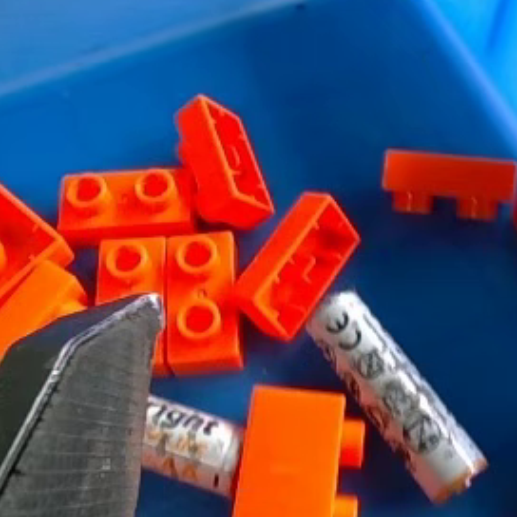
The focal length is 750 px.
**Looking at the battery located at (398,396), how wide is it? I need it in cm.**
about 1.3 centimetres

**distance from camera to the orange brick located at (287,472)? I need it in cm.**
about 13.9 centimetres

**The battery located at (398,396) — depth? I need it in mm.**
about 147 millimetres

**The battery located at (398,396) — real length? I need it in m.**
about 0.046 metres

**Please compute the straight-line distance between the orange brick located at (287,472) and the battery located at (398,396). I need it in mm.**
about 26 millimetres

